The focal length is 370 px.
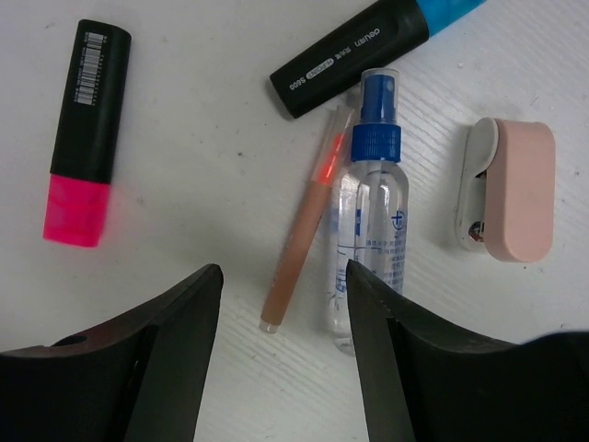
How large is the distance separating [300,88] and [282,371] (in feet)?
0.479

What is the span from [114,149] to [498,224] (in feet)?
0.591

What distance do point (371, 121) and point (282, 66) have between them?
5.4 centimetres

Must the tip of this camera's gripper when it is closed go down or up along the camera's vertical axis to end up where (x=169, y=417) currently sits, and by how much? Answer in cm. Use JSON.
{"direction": "down", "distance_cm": 2.9}

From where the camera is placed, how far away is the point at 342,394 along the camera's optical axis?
7.83 inches

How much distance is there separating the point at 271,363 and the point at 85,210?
4.80 inches

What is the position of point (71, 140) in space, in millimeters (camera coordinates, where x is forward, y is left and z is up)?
(167, 104, 39)

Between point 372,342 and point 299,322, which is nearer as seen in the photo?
point 372,342

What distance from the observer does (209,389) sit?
197 millimetres

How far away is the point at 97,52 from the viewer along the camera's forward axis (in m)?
0.165

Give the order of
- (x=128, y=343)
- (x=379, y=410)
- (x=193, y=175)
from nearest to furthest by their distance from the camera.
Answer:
(x=128, y=343) < (x=379, y=410) < (x=193, y=175)

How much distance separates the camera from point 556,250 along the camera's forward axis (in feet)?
0.627

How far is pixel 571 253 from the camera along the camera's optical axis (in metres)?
0.191

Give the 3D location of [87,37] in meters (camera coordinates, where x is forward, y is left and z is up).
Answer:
(0.165, 0.095, 0.085)

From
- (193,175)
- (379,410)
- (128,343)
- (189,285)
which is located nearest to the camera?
(128,343)

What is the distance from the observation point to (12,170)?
0.182m

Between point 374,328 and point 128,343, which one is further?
point 374,328

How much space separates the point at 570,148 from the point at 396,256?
0.365 ft

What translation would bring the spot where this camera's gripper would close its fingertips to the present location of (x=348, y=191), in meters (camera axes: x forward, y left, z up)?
(0.028, -0.030, 0.035)

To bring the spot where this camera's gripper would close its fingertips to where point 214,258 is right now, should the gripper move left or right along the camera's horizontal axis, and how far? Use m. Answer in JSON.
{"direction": "left", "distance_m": 0.037}

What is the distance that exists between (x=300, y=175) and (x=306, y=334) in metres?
0.084

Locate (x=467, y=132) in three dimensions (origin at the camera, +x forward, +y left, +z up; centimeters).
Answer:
(18.3, -8.7, 4.6)

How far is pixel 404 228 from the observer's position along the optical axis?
16.7 cm

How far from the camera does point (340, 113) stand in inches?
6.88

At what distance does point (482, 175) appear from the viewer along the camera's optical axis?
17.3 centimetres

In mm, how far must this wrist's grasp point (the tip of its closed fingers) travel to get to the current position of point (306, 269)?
43
